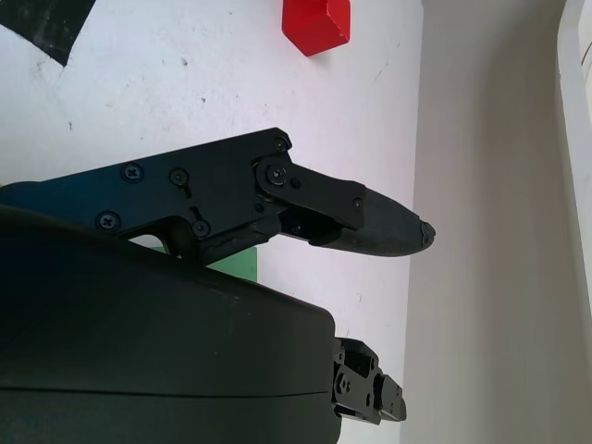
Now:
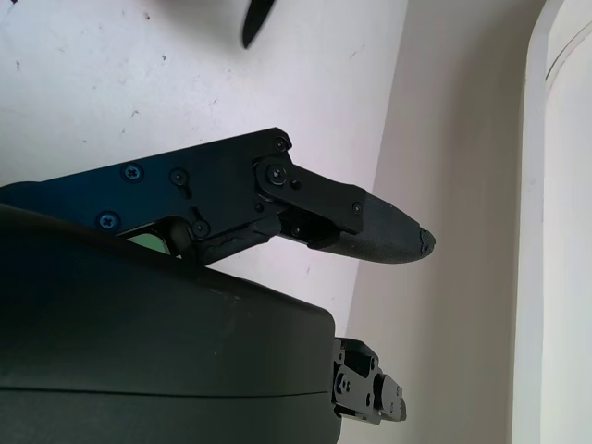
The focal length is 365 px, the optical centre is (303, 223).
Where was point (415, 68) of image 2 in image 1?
[439, 80]
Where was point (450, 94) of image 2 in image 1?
[480, 101]
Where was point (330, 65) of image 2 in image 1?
[358, 87]
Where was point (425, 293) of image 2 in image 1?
[484, 310]
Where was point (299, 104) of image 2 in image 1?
[333, 130]
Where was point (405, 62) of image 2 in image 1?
[427, 75]
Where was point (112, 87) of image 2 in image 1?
[158, 135]
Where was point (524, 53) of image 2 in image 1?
[553, 48]
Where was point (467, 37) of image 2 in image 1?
[488, 41]
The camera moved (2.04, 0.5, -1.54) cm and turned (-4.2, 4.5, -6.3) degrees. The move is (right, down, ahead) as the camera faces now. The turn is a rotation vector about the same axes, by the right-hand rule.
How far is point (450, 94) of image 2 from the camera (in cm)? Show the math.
Same point in image 1: (480, 101)
Lens distortion: small
Without the rotation = (480, 101) rotated by (4.2, -4.5, 6.3) degrees = (463, 94)
Shift in x = 463 - 450 = 13 px
Pixels from centre = 463 - 303 = 160 px
Depth = (focal length * move right - pixels from centre * move ahead) / shift = (365 * 2.04 - 160 * (-1.54)) / 13 = (744.6 - (-246.4)) / 13 = 991 / 13 = 76.2 cm
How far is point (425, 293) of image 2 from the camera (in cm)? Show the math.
Same point in image 1: (484, 310)
Lens distortion: small
Without the rotation = (484, 310) rotated by (4.2, -4.5, 6.3) degrees = (439, 297)
Shift in x = 439 - 425 = 14 px
Pixels from centre = 439 - 303 = 136 px
Depth = (focal length * move right - pixels from centre * move ahead) / shift = (365 * 2.04 - 136 * (-1.54)) / 14 = (744.6 - (-209.44)) / 14 = 954.04 / 14 = 68.1 cm
